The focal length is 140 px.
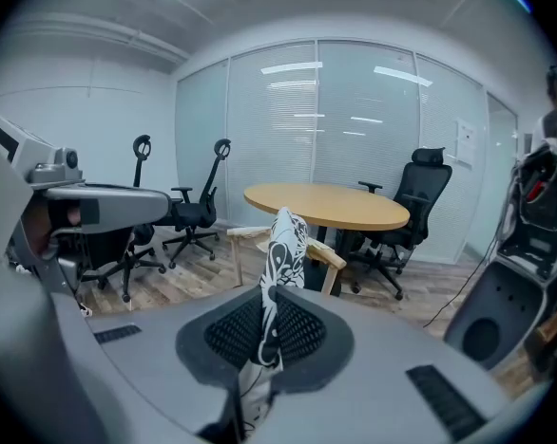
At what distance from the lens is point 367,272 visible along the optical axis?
3.567ft

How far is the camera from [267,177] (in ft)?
5.300

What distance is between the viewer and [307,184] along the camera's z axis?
1.255 metres

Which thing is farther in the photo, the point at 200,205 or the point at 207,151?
the point at 207,151

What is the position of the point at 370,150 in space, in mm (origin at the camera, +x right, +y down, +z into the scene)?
(893, -682, 1161)

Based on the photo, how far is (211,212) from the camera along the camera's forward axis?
1.286 meters

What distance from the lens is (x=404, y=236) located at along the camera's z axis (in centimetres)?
81.2

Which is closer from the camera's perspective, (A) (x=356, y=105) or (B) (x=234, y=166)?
(A) (x=356, y=105)

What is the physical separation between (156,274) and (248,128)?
1.806 meters

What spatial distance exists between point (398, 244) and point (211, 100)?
101.30 inches

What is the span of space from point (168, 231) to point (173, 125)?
1773 millimetres

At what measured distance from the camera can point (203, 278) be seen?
107.2 centimetres

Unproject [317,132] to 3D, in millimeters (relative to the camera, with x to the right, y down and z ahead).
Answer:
(404, -897, 1266)

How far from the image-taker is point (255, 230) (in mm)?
480

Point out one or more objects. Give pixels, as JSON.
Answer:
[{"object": "cushion", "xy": [282, 247]}]

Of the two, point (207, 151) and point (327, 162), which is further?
point (207, 151)

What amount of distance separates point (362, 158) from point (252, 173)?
1221 mm

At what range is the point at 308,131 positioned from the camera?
50.82 inches
